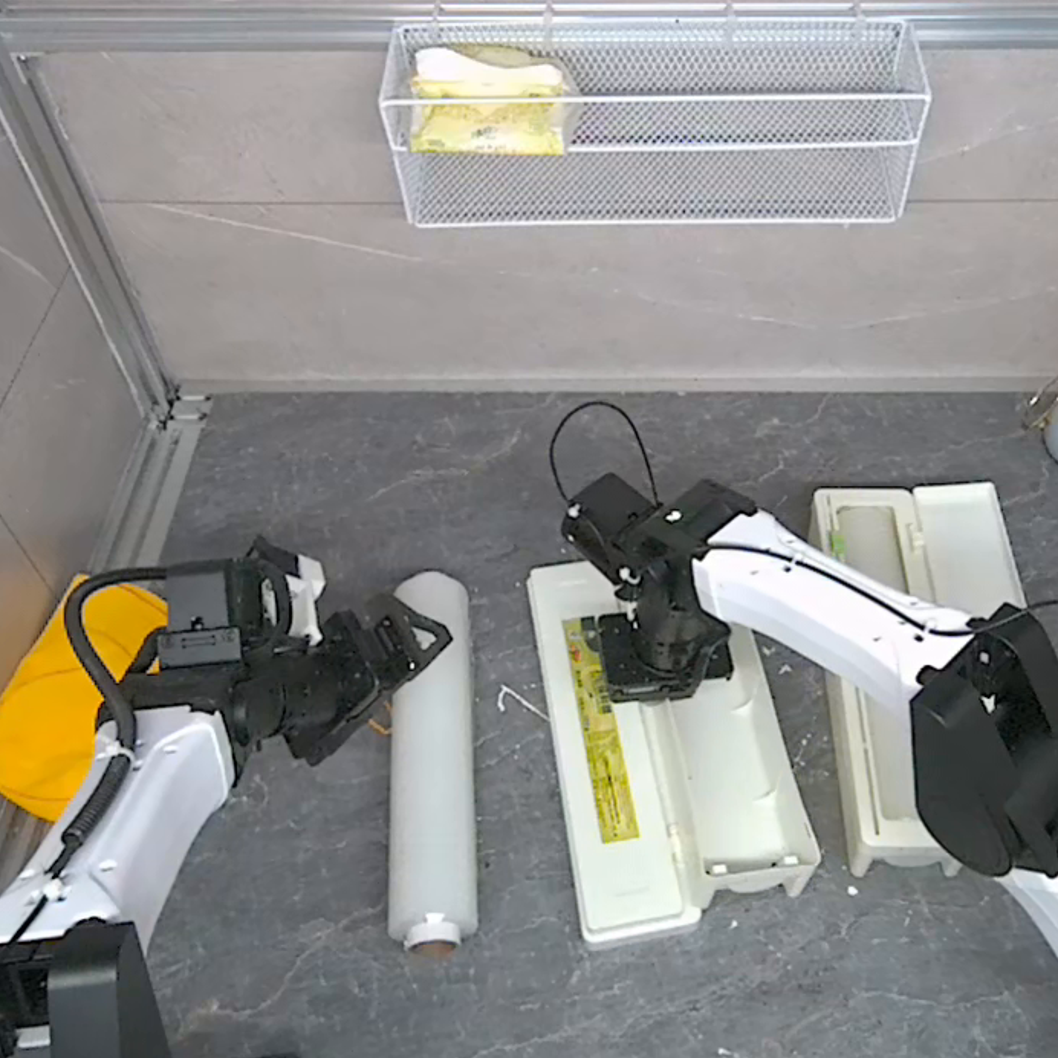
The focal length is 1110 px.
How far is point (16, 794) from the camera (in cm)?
92.9
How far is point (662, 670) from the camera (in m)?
0.862
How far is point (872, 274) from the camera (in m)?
1.156
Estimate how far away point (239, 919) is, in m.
0.871
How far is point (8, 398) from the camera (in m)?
0.994
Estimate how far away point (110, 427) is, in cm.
119.3
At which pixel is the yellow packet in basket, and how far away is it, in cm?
(465, 100), 88.5 cm
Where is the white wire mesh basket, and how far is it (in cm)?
(549, 121), 88.4 cm
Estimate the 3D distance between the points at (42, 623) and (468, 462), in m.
0.430
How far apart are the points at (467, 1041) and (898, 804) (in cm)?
36.3
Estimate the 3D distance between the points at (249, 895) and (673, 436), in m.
0.596
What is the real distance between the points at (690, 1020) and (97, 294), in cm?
87.5
